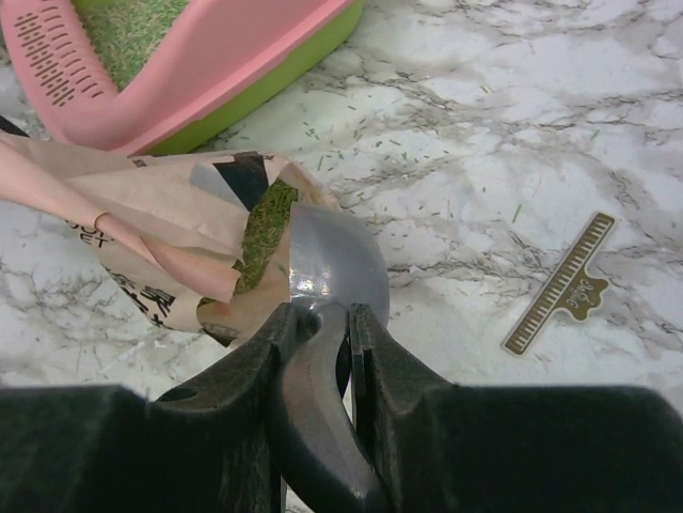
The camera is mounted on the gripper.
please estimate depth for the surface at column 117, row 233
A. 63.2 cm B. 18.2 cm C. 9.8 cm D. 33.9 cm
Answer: B
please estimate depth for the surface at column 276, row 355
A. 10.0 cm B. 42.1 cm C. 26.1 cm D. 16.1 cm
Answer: A
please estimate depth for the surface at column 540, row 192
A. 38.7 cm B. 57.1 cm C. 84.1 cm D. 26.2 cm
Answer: A
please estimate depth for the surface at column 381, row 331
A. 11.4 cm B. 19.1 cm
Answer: A
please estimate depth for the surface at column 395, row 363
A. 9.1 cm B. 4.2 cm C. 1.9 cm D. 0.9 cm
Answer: A
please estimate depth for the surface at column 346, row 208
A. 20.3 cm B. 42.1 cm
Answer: B
